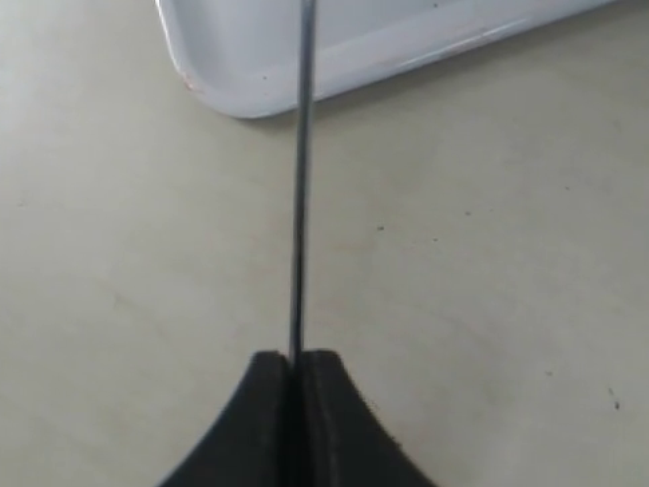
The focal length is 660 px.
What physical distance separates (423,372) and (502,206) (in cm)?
6.2

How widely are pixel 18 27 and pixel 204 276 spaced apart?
0.13 m

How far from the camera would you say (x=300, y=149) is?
23.6 cm

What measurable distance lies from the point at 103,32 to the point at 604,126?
0.18 m

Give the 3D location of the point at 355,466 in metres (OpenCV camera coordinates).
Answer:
(0.004, 0.027, 0.081)

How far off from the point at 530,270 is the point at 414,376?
0.173 feet

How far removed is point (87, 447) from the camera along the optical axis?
0.803ft

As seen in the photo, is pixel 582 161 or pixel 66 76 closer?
pixel 582 161

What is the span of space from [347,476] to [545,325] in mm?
160

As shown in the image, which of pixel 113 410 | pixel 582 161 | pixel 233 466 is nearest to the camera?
pixel 233 466

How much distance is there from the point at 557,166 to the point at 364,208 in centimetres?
6.6

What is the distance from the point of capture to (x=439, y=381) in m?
0.23

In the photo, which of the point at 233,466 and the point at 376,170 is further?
the point at 376,170

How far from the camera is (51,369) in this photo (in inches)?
9.78

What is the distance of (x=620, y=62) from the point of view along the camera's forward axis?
22.3 centimetres

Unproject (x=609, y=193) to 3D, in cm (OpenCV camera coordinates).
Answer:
(9.3, -1.7, 22.1)

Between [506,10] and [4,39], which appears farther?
[4,39]

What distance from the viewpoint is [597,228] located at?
22.1cm

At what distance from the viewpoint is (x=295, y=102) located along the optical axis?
23.1cm

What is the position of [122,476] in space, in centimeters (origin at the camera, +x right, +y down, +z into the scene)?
(-7.4, 8.5, 24.2)

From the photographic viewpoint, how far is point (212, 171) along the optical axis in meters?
0.24

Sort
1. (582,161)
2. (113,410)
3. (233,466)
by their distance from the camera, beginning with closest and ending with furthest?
(233,466), (582,161), (113,410)

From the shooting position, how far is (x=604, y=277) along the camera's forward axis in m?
0.22
